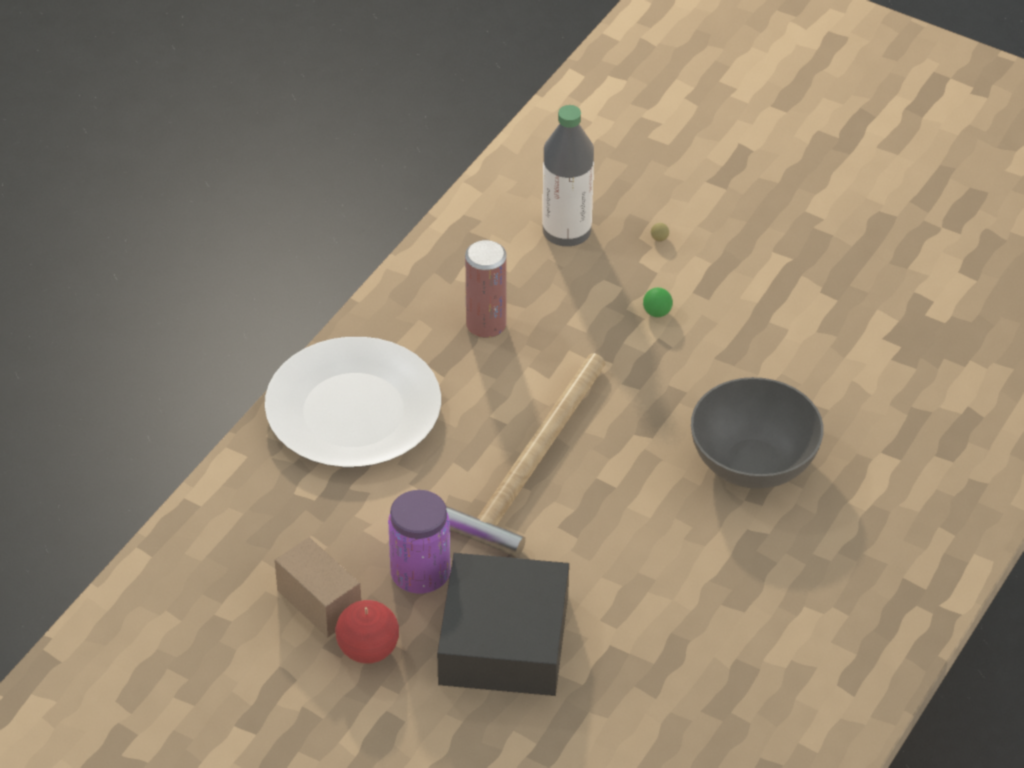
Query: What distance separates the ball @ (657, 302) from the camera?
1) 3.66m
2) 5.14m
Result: 1
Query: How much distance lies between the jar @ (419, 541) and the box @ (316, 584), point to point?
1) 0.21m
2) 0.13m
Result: 2
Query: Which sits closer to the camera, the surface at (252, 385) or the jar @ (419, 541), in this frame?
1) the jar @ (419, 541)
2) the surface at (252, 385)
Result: 1
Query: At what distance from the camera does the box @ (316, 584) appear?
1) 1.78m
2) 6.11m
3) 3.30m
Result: 3
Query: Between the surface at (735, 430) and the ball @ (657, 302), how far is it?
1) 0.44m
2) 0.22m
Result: 2
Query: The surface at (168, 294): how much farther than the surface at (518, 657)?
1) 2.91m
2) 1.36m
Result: 2
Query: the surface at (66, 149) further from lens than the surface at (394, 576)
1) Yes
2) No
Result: 1
